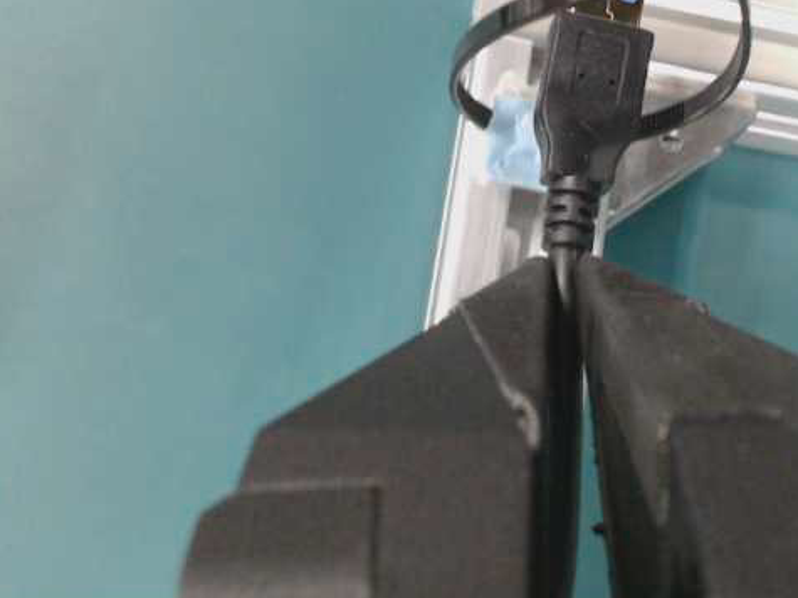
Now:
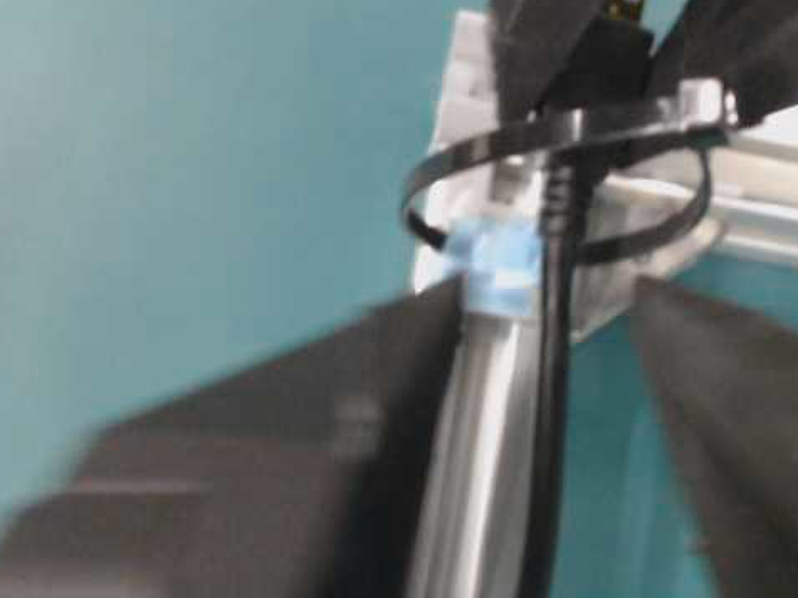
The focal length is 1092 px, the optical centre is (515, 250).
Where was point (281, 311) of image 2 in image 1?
[330, 191]
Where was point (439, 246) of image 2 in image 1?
[483, 122]
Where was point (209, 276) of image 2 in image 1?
[263, 159]
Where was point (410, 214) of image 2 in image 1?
[459, 84]
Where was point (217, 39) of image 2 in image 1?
out of view
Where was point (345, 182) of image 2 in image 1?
[386, 74]
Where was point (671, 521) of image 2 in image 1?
hidden
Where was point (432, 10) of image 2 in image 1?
out of view
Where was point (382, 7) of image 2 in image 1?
out of view
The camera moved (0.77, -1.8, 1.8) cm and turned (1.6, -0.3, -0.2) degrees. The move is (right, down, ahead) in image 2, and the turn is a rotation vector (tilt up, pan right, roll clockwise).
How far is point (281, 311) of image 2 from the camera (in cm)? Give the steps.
Same point in image 1: (330, 191)
Lens distortion: small
Corrected for the turn = (330, 191) rotated by (-1.6, 0.3, 0.2) degrees = (336, 221)
Shift in y = 221 - 311 = -90 px
Pixels from centre = 221 - 250 = -29 px
Depth = (focal length * move down - pixels from centre * move ahead) / shift = (1092 * (-1.8) - (-29) * 1.8) / (-90) = (-1965.6 - (-52.2)) / (-90) = -1913.4 / (-90) = 21.3 cm
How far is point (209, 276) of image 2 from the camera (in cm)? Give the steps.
Same point in image 1: (263, 159)
Lens distortion: small
Corrected for the turn = (263, 159) rotated by (-1.6, 0.3, 0.2) degrees = (270, 189)
Shift in y = 189 - 276 = -87 px
Pixels from centre = 189 - 250 = -61 px
Depth = (focal length * move down - pixels from centre * move ahead) / shift = (1092 * (-1.8) - (-61) * 1.8) / (-87) = (-1965.6 - (-109.8)) / (-87) = -1855.8 / (-87) = 21.3 cm
